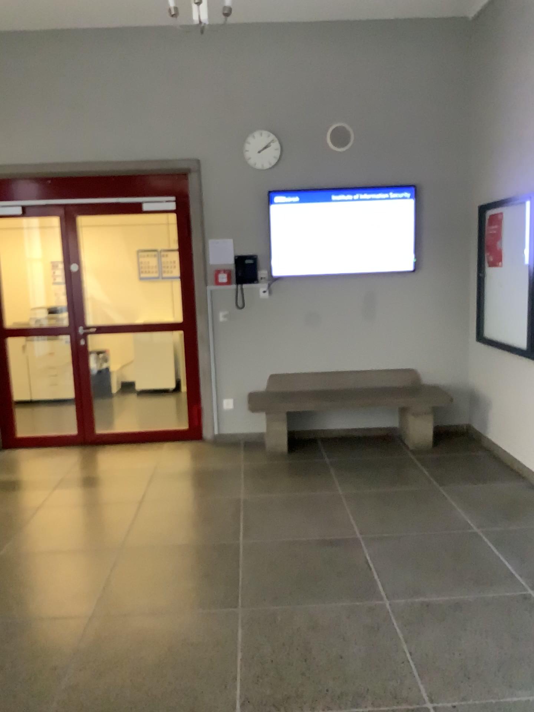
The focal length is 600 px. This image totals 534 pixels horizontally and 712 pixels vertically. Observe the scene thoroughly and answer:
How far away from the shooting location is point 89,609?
2.82 metres

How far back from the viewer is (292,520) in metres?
3.72

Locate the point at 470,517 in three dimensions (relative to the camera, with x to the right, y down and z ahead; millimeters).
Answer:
(1248, 1034, 3648)

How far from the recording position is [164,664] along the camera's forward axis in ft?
7.94

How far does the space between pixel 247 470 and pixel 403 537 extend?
154 centimetres

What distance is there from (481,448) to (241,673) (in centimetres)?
302

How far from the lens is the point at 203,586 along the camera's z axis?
9.78 feet

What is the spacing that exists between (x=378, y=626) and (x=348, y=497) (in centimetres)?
143

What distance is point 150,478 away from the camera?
453cm

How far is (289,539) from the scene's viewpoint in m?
3.46

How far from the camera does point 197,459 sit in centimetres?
497

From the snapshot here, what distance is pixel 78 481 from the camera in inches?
177

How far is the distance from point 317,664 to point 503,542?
4.80ft

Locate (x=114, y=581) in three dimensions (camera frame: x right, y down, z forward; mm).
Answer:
(-779, 1196, 3061)

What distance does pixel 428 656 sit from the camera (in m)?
2.41

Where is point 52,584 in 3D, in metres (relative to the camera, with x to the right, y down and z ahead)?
(-1.09, 1.21, 3.06)
